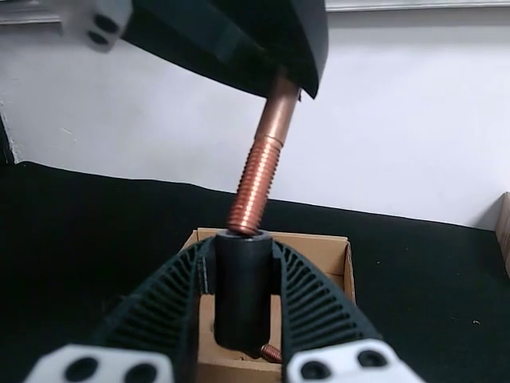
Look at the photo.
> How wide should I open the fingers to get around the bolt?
0.011 m wide.
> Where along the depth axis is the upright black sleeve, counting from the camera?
Estimated at 0.122 m.
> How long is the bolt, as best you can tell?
That's around 0.057 m.
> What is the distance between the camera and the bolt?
About 0.128 m from the camera.
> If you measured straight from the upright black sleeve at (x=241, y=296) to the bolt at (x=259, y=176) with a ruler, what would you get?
Roughly 0.042 m in a straight line.
